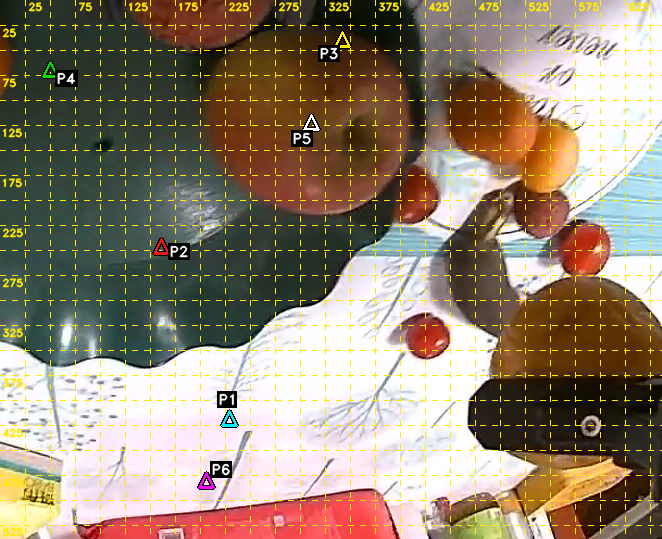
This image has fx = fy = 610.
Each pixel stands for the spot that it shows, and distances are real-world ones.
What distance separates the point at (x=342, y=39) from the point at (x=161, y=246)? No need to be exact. 13 cm
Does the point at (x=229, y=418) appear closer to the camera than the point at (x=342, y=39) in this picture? no
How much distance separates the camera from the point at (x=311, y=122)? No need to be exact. 18 cm
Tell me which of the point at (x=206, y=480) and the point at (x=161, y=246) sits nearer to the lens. the point at (x=161, y=246)
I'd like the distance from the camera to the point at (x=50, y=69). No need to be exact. 19 cm
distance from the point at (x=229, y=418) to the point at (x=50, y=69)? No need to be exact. 29 cm
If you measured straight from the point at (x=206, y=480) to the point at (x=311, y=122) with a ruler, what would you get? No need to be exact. 40 cm
